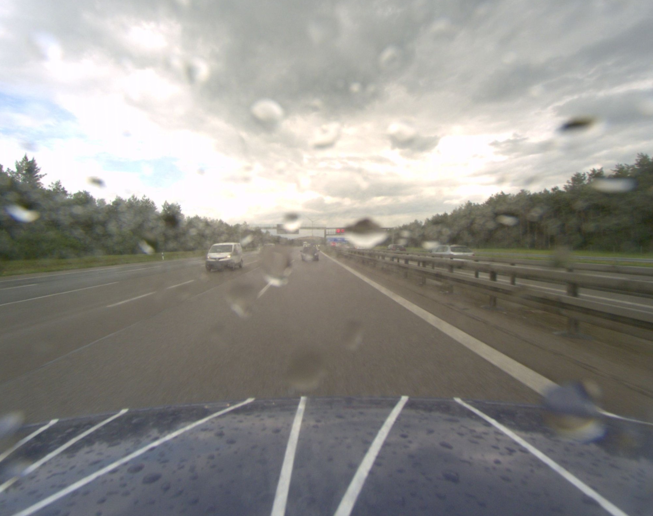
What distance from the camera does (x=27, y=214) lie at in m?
29.6

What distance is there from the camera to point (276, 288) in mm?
11503

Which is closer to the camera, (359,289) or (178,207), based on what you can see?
(359,289)

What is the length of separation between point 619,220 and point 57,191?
277ft

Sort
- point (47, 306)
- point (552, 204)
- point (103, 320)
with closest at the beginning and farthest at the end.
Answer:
point (103, 320)
point (47, 306)
point (552, 204)

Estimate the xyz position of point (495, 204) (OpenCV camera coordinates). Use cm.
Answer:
(4232, -1383, 7939)

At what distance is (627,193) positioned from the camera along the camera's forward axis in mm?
49533

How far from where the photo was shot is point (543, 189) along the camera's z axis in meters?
70.9

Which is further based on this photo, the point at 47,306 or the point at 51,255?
the point at 51,255

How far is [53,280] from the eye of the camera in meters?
15.8

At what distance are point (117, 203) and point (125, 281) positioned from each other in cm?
5870

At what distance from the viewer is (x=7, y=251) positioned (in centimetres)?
2629

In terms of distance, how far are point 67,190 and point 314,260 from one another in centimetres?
4496

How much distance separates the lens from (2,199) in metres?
27.5

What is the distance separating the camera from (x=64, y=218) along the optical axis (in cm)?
3881

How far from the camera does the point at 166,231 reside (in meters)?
63.5

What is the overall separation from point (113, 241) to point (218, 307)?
53324 mm

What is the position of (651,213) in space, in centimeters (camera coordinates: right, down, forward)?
(4567, -647, 4597)

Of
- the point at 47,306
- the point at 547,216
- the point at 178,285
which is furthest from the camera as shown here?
the point at 547,216

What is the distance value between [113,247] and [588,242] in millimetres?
83296

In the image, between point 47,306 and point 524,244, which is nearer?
point 47,306

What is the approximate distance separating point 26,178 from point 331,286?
39581mm

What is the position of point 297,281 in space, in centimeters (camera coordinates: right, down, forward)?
(-142, 103, 1346)
